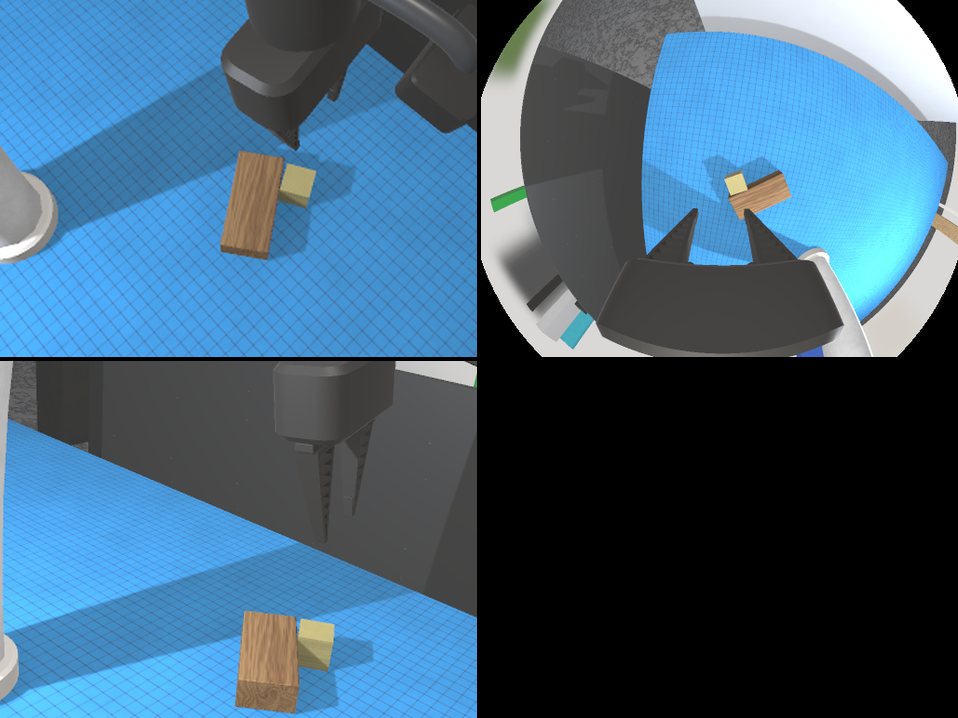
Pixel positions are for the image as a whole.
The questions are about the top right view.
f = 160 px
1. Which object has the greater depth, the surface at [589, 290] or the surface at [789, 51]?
the surface at [589, 290]
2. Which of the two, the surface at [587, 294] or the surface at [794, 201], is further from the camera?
the surface at [587, 294]
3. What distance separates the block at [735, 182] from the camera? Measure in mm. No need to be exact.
approx. 245 mm
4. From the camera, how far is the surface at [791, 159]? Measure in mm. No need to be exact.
approx. 254 mm
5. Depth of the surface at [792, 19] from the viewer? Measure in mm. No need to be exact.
approx. 269 mm
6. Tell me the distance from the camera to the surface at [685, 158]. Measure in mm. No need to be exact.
approx. 275 mm
